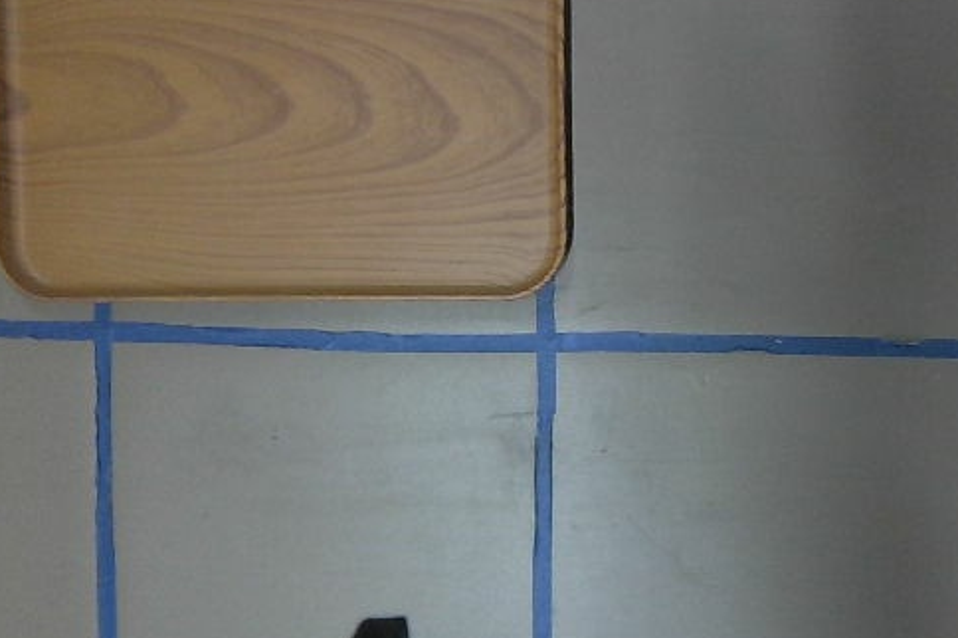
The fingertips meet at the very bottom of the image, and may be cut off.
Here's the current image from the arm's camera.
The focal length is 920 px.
The forward distance from the fingertips along the tool axis to the tray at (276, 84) is 34.2 cm.
Taken left-right from the claw, the tray is located 19.2 cm to the left.
